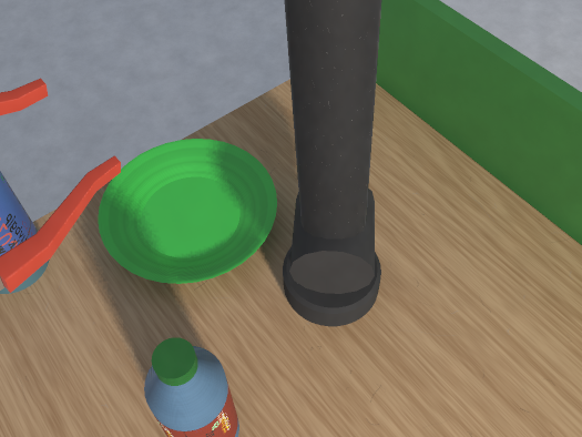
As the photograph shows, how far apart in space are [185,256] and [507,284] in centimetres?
32.7

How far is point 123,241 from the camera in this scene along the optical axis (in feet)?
2.153

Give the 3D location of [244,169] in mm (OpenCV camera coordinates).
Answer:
(-53, -56, 707)

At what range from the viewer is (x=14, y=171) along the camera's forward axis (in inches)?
69.94

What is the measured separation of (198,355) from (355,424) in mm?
180

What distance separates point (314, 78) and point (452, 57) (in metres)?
0.340

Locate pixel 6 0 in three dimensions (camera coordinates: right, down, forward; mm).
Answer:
(-1029, -787, 2246)

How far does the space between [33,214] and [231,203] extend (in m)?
1.176

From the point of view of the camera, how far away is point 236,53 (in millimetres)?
2042

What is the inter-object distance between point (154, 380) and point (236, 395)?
0.472 ft

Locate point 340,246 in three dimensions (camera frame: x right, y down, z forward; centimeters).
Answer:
(4.1, 2.3, 51.3)

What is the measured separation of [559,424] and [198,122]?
1485mm

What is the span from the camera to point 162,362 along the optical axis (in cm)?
42.4

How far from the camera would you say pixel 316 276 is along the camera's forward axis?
0.547 metres

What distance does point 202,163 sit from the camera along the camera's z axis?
72.0 centimetres

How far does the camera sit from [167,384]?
1.399 feet

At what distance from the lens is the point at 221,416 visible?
1.555 ft

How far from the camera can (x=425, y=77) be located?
725 mm
